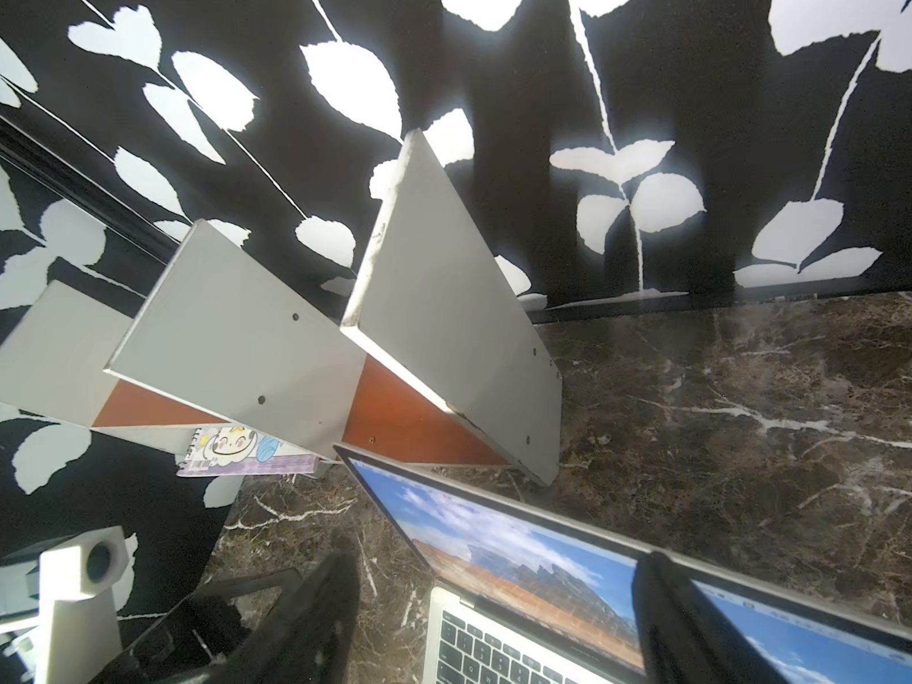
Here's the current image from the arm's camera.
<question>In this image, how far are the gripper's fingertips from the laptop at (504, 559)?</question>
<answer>16.1 cm</answer>
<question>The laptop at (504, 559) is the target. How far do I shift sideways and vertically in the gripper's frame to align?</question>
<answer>right 0.8 cm; down 12.8 cm</answer>
